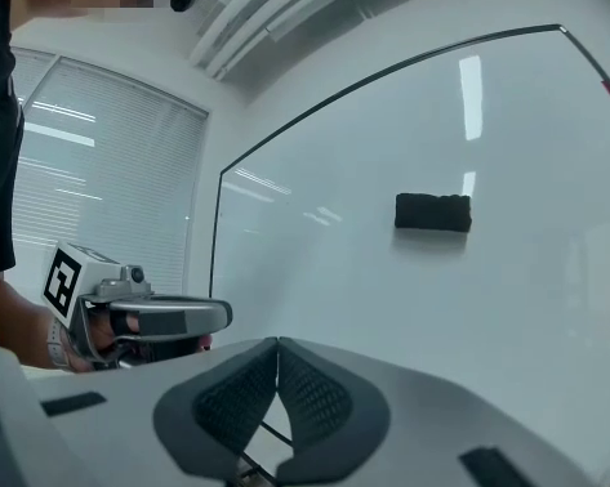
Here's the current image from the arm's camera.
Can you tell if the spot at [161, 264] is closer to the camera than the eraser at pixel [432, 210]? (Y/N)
N.
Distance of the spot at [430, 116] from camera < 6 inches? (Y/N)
N.
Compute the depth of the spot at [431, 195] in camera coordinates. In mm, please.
I'd estimate 280 millimeters.
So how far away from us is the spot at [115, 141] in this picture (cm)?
Its depth is about 70.0 centimeters.
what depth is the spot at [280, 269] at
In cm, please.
That's 49.8 centimeters.
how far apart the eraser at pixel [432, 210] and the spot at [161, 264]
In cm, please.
About 117.5 centimeters, straight-line.
